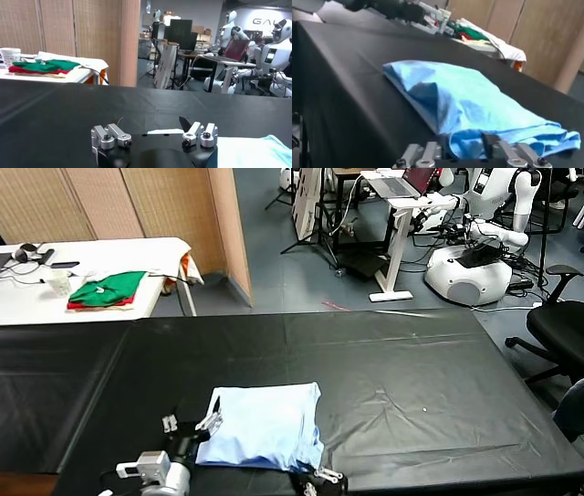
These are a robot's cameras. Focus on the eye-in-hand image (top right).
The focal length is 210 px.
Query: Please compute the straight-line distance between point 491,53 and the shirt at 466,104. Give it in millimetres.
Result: 911 millimetres.
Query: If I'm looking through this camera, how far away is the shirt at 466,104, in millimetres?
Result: 267 millimetres.
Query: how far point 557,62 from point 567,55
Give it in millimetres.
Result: 107 millimetres.
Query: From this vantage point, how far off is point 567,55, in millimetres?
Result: 1793 millimetres.
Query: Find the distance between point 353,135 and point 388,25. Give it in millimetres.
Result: 641 millimetres.
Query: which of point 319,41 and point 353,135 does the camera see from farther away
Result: Point 319,41.
